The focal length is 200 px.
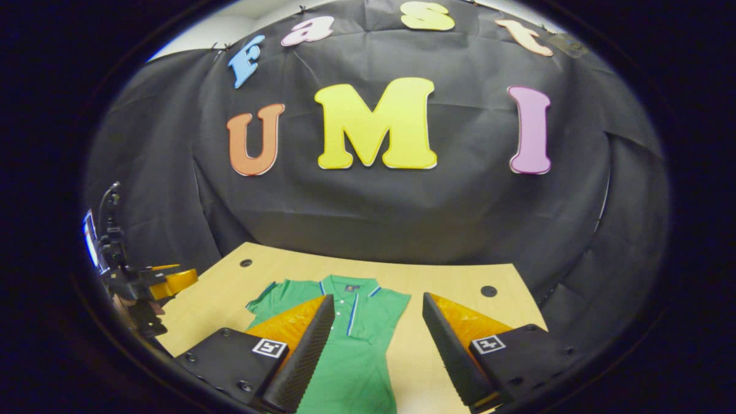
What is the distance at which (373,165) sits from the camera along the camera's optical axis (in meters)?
0.545

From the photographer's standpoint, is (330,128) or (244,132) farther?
(244,132)

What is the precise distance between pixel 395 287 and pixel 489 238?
342 mm

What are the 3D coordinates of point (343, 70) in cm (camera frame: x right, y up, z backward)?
(-7.9, 47.3, -46.2)

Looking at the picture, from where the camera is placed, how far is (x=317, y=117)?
1.746 feet

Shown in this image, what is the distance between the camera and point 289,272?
1.955ft

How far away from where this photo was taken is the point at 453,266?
589mm

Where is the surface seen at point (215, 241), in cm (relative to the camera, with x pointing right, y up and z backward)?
(-80.6, -19.5, -79.7)

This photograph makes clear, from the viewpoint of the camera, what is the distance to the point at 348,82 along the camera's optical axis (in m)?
0.473

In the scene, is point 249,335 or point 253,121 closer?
point 249,335

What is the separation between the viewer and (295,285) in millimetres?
522

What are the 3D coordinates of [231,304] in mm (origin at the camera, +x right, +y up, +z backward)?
(-407, -323, -407)

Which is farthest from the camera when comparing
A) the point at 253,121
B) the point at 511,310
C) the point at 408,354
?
the point at 253,121

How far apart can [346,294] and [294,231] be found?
335 millimetres

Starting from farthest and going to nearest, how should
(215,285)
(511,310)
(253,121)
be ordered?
(253,121) > (215,285) > (511,310)

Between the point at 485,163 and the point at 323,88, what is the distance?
21.21 inches

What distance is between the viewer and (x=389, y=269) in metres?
0.610

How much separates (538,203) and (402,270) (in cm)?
50.8

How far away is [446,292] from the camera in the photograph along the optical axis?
0.477 m

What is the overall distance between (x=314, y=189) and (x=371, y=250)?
0.299 meters

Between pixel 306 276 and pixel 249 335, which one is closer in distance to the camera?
pixel 249 335

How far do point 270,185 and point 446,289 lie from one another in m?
0.695

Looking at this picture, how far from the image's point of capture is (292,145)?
1.906 ft
